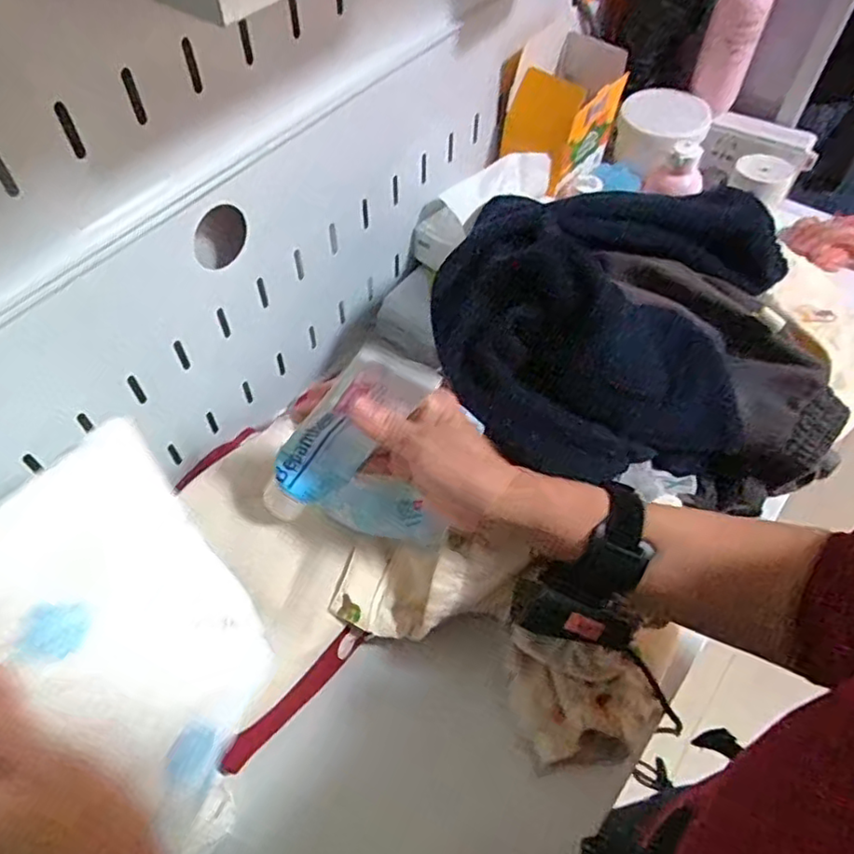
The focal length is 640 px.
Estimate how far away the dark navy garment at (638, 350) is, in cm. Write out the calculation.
Endpoints: (437, 356), (823, 356)
Actual size: about 31.1 cm
Size in the image = 823 - 437 = 386 px
Depth = focal length * actual size / size in the image = 640 * 31.1 / 386 = 51.6 cm
